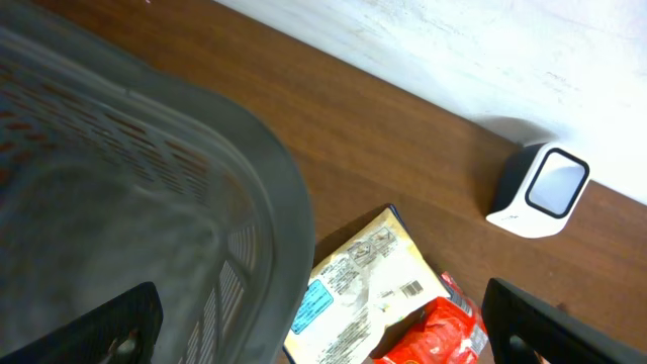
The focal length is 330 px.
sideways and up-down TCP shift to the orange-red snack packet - right 15.5cm / down 29.1cm
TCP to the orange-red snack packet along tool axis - 21.4cm
